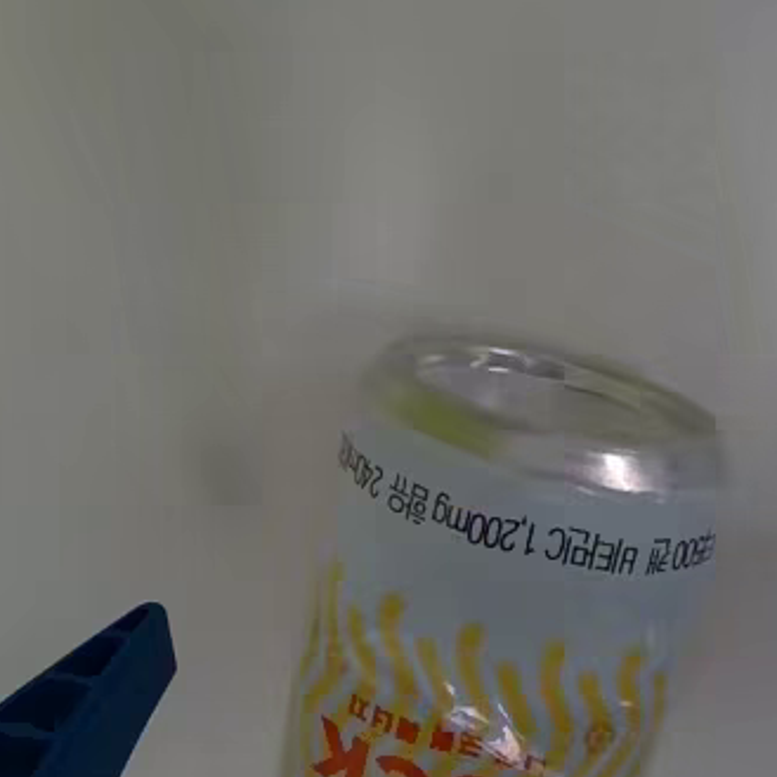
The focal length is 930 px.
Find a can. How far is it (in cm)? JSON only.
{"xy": [480, 693], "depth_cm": 10.9}
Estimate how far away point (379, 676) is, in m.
0.11
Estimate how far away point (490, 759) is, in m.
0.11
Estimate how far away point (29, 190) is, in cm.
14.4
